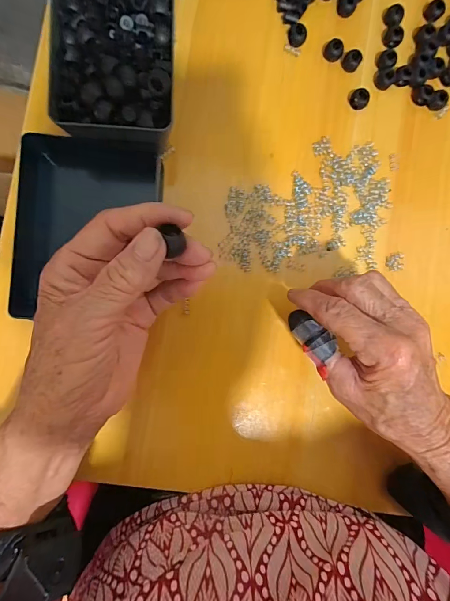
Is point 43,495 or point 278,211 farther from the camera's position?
point 278,211

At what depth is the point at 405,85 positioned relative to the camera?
0.32m

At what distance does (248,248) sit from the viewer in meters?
0.30

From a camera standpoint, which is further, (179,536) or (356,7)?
(356,7)

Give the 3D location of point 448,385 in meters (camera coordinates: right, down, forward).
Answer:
(0.217, 0.082, 0.317)

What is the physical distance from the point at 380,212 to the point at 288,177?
9.5cm

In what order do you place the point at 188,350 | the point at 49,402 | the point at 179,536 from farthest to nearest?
the point at 188,350, the point at 179,536, the point at 49,402

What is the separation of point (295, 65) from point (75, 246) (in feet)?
0.91

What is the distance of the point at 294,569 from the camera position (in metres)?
0.22

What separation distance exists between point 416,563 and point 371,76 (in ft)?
1.36

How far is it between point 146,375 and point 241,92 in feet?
0.90

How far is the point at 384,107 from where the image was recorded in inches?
12.55

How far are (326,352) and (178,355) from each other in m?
0.13

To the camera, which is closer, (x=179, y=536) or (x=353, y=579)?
(x=353, y=579)

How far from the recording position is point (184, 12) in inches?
11.88

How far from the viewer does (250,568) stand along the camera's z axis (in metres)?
0.22

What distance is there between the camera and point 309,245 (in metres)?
0.30

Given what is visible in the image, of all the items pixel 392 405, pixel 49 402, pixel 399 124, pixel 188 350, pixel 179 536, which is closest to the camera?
pixel 49 402

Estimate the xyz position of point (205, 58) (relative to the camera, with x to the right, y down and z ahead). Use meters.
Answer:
(-0.018, -0.225, 0.302)

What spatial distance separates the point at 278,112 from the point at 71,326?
0.894ft

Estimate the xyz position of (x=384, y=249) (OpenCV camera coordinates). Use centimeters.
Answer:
(15.4, -4.9, 31.4)

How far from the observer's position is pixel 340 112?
31.4 centimetres

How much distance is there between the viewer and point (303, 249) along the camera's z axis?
0.30 m
